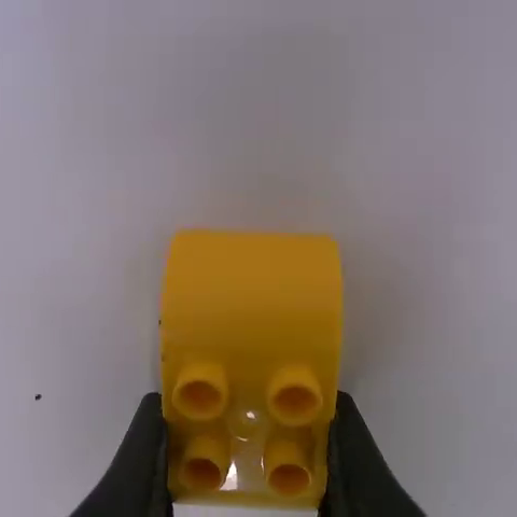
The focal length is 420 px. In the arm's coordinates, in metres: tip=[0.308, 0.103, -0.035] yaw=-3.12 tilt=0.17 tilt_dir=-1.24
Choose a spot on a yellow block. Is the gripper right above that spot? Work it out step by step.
Yellow block: pixel (251, 291)
Spot straight below the gripper: (248, 418)
Gap right in the image: about 0.002 m
Gap up in the image: about 0.037 m
Image right, in the arm's axes = (cos(yaw), sin(yaw)) = (cos(-3.12), sin(-3.12)) = (-1.000, -0.022)
Image up, in the arm's axes = (-sin(yaw), cos(yaw)) = (0.022, -1.000)
Move = gap right * image right + gap up * image up = 0.002 * (-1.000, -0.022) + 0.037 * (0.022, -1.000) = (-0.001, -0.037) m
Goal = tip + move = (0.308, 0.103) + (-0.001, -0.037) = (0.307, 0.066) m
Length of the move = sqrt((-0.001)^2 + (-0.037)^2) = 0.037 m
Lined up (within 0.02 m)? 0.037 >= 0.02, so no
